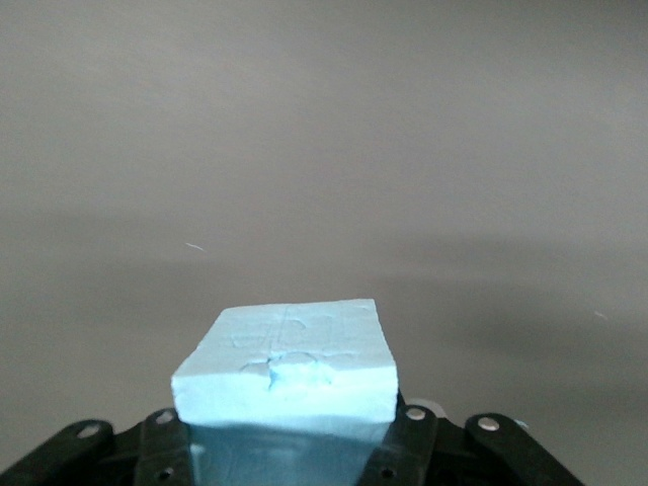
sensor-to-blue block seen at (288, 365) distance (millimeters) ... 104
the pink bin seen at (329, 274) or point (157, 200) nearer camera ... not visible
